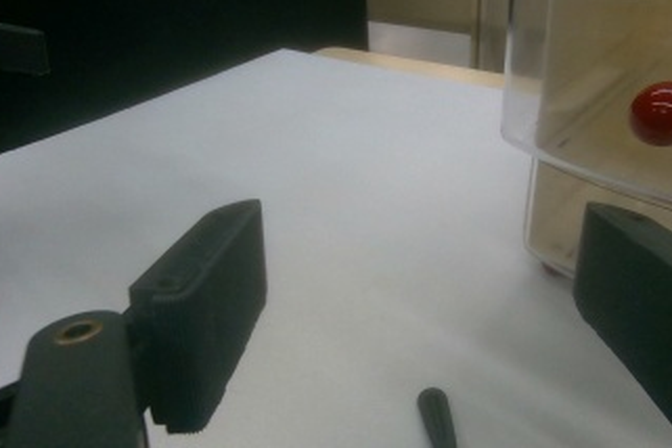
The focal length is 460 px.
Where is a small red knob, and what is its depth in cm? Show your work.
Location: (666, 105)
Edge pixels: (666, 82), (666, 145)
Size in the image = 145 − 82 = 63 px
Physical size ≈ 1.7 cm
Depth = focal length × physical size / size in the image = 460 × 1.7 / 63 = 12.4 cm
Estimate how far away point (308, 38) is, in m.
1.068
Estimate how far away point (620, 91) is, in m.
0.136
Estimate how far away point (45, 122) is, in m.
0.593
